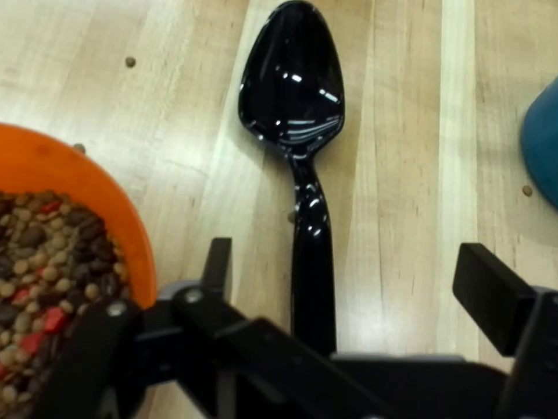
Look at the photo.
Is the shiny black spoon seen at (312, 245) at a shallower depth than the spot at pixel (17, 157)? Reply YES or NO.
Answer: NO.
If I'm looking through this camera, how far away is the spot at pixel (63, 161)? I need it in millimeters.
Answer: 156 mm.
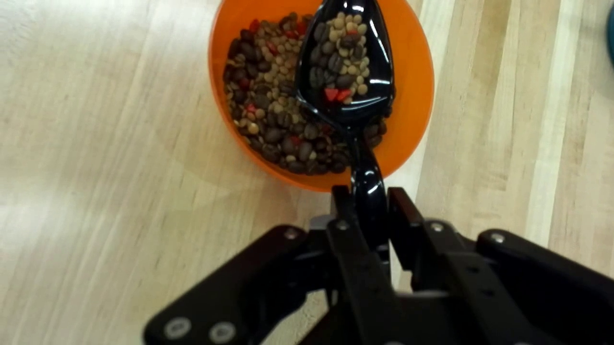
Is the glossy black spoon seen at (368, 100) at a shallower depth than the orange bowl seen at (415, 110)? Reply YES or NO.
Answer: YES.
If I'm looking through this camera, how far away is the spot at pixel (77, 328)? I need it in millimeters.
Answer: 172 mm.
